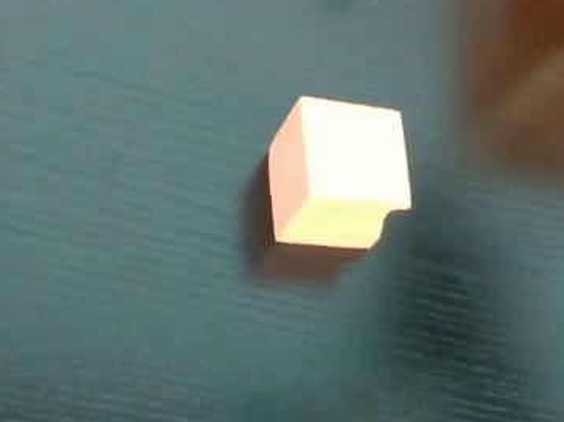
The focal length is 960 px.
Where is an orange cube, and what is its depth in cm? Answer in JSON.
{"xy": [337, 154], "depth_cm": 32.0}
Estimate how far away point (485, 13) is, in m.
0.430
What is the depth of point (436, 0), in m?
0.419
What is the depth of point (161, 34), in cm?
35.3
